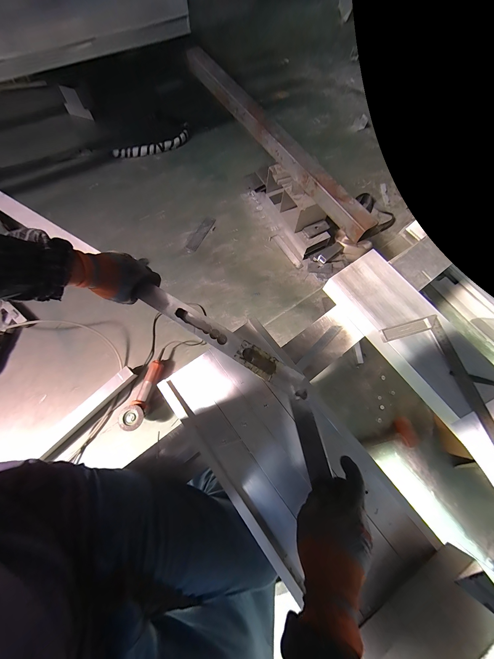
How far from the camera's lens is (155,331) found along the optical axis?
110.9 cm

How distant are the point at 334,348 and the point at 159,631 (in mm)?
603

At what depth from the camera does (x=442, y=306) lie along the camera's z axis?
48.96 inches

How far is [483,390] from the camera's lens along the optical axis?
48.7cm

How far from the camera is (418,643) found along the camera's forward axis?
0.301m

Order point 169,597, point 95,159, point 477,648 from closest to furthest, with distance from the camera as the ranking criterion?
point 477,648, point 169,597, point 95,159

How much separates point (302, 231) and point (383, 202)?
634mm

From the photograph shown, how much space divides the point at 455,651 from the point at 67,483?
523 millimetres

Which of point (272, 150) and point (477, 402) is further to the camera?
point (272, 150)

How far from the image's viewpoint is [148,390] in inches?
38.11

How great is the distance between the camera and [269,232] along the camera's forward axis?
1.315 metres

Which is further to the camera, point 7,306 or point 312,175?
point 7,306

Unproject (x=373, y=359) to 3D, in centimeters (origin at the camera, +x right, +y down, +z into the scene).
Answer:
(58.8, 13.8, 110.2)

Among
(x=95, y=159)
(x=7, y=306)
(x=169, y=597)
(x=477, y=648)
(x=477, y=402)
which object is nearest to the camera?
(x=477, y=648)

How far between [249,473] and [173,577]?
0.575ft

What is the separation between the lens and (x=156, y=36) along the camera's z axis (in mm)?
1305

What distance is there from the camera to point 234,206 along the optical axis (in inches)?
54.72

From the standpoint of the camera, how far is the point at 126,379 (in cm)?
97.1

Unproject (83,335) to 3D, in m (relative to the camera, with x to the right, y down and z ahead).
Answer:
(-0.758, 0.028, 1.101)

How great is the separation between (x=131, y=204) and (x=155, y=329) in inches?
30.49

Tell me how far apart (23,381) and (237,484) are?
3.641 ft

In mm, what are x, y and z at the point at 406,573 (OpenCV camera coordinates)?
(260, 398, 386)

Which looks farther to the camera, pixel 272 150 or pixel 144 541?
pixel 272 150
